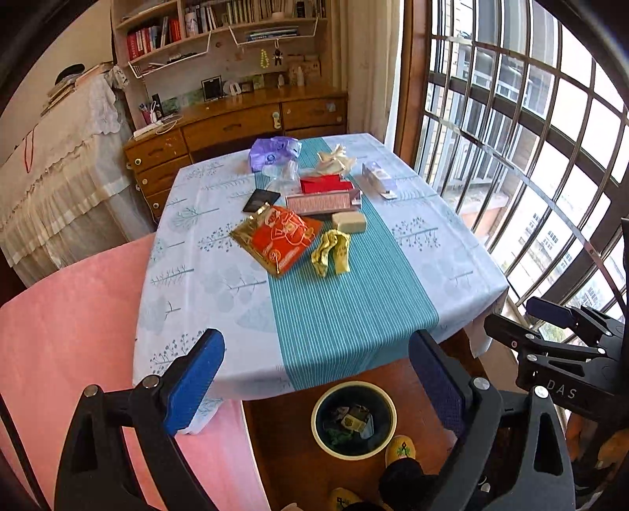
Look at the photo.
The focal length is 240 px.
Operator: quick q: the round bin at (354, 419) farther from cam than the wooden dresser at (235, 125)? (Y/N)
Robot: N.
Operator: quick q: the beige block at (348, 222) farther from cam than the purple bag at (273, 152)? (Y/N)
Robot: N.
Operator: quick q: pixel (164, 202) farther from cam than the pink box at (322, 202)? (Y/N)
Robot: Y.
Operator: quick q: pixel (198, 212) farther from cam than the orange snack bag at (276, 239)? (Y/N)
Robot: Y.
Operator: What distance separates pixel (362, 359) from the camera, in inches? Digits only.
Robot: 13.0
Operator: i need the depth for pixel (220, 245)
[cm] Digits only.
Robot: 42.4
